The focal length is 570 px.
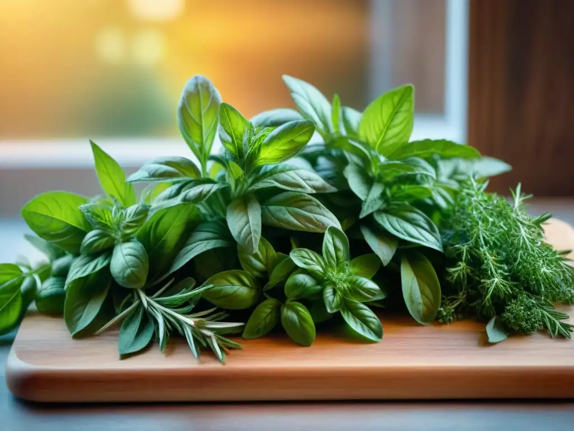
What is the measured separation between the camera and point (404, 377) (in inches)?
18.2

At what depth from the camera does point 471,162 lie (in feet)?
2.21

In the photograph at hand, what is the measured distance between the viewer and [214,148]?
1.02m

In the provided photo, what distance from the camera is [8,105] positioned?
38.0 inches

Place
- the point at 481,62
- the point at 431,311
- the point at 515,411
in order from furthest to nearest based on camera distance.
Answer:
the point at 481,62 > the point at 431,311 > the point at 515,411

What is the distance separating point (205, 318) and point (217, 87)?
0.58 metres

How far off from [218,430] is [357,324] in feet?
0.51

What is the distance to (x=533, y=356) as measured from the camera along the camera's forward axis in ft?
1.58

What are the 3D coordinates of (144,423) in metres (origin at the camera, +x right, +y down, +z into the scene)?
(-0.11, 0.16, 0.44)

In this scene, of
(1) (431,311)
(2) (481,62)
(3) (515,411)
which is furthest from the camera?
(2) (481,62)

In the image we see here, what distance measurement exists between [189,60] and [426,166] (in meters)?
0.55

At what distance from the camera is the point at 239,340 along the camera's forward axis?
514mm

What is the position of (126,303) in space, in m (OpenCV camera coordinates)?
(-0.15, 0.08, 0.55)

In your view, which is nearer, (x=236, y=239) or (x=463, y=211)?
(x=236, y=239)

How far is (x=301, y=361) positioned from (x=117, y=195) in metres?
0.26

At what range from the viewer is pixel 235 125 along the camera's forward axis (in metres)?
0.51

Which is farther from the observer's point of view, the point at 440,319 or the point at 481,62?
the point at 481,62

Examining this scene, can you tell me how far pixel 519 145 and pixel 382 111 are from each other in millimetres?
441

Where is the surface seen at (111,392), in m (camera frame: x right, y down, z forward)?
(-0.14, 0.14, 0.46)

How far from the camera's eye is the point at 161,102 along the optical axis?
1.00 metres

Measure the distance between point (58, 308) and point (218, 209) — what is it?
191 mm

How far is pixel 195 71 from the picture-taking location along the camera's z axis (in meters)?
0.99

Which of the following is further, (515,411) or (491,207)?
(491,207)
